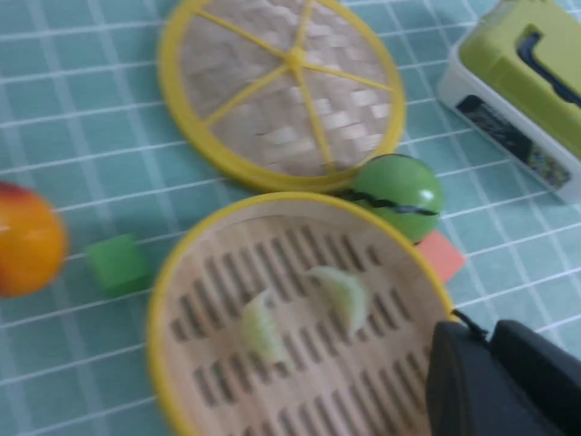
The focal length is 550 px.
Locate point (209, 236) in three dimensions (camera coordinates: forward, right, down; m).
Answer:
(0.369, -0.055, 0.013)

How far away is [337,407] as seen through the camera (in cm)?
36.3

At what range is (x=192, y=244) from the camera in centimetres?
35.7

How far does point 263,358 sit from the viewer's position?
358 millimetres

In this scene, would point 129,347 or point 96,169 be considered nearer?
point 129,347

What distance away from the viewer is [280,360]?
1.183ft

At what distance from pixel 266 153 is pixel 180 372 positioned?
17.1 cm

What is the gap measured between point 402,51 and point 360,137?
140 mm

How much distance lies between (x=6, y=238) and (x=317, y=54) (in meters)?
0.279

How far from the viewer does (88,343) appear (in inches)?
14.12

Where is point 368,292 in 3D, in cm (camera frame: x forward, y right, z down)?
(39.0, 5.6, 5.3)

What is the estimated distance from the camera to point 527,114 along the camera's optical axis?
443 millimetres

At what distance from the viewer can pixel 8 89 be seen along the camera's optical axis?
0.396 metres

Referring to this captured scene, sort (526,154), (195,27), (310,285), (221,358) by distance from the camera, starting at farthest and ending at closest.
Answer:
(526,154), (195,27), (310,285), (221,358)

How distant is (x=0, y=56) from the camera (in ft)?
1.322

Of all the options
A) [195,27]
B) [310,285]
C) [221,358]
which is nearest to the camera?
[221,358]

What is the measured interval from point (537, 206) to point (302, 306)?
10.26 inches

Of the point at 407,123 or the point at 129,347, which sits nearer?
the point at 129,347

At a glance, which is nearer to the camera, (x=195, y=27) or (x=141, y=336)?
(x=141, y=336)

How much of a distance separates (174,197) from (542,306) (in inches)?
12.61

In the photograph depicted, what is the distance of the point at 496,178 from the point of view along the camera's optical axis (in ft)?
1.664

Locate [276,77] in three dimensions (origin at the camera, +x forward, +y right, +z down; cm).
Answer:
(43.1, -1.1, -11.1)

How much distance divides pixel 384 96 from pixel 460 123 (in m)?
0.097
